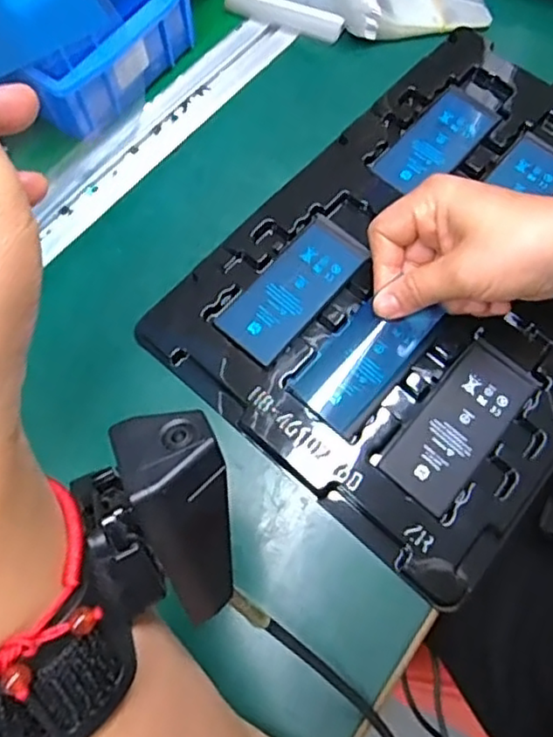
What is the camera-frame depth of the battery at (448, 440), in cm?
35.4
